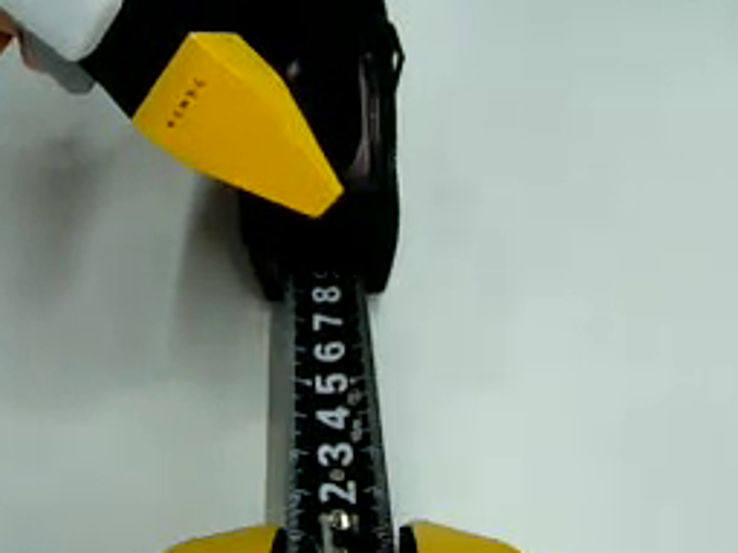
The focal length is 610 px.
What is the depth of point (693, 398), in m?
0.16
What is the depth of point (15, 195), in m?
0.23
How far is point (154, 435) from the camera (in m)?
0.15
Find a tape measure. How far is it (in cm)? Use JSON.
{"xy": [340, 513], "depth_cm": 11.4}
